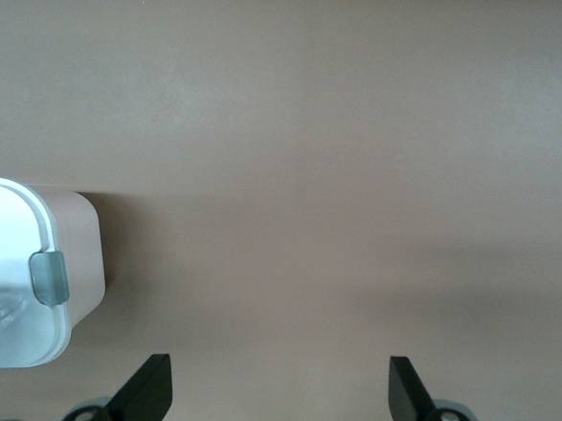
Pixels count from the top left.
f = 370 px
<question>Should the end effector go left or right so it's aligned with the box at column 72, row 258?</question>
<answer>left</answer>
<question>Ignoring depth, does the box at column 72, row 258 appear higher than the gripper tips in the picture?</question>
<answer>yes</answer>
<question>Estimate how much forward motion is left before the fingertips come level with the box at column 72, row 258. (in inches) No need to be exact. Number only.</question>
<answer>13</answer>
